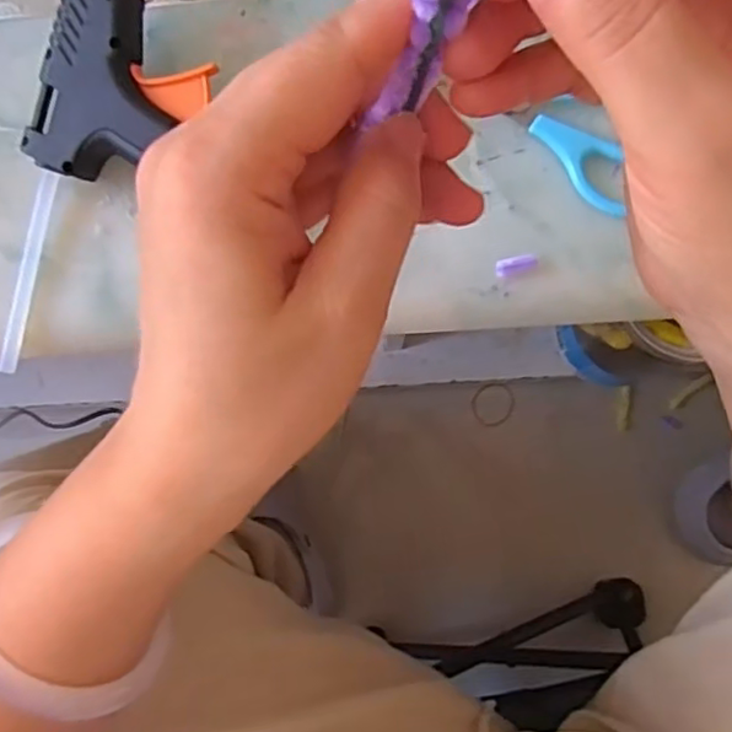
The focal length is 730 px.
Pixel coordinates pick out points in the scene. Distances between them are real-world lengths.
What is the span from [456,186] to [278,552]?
40.7 centimetres

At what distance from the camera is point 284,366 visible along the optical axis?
16.0cm

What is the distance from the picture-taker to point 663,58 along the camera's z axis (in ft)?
0.45

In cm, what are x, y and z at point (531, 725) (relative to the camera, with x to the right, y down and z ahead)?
(11.6, 25.5, 52.5)

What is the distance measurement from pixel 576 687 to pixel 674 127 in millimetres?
490

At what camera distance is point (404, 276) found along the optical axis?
320 millimetres

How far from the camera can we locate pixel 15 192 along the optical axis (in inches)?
13.29

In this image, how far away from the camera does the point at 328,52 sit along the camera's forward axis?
156 millimetres

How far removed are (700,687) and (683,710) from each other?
0.02 metres

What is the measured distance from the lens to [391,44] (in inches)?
6.37

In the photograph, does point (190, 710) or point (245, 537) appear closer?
point (190, 710)

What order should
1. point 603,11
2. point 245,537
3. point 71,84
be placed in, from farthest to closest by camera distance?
point 245,537 > point 71,84 > point 603,11

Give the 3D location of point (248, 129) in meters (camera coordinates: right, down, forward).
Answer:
(-0.025, -0.050, 0.152)

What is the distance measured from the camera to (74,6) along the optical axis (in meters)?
0.30

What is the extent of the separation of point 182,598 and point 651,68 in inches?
11.47

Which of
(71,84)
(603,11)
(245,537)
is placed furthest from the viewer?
(245,537)

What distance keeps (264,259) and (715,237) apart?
0.301 feet

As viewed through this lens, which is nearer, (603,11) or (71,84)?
(603,11)

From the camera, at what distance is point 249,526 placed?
51.8 cm

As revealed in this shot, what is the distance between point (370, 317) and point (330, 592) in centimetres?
58.9

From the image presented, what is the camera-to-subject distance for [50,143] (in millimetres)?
314

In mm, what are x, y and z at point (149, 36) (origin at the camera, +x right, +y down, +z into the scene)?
(-104, -158, 341)

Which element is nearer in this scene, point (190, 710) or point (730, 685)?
point (190, 710)
